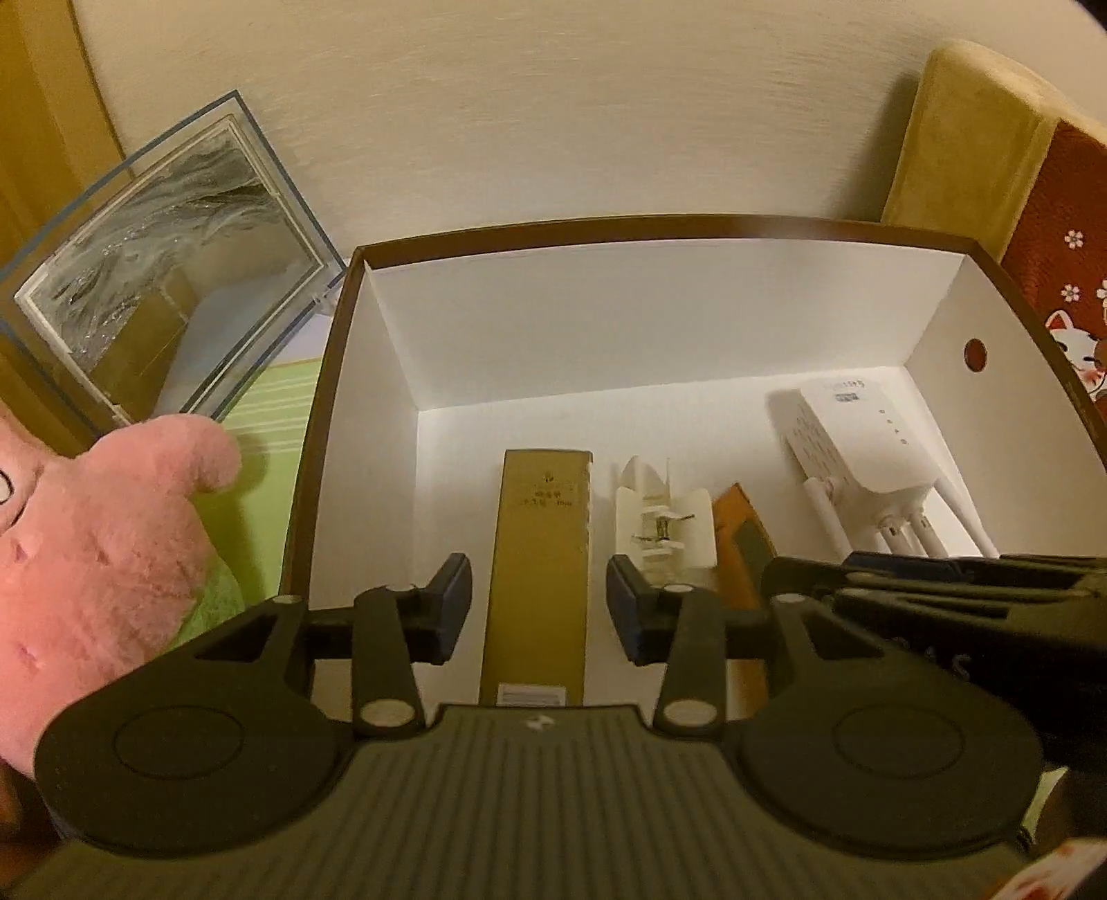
x, y, z in centimetres of the white wifi extender relative to the camera (x right, y up, z backward)? (16.1, -0.1, -21.8)
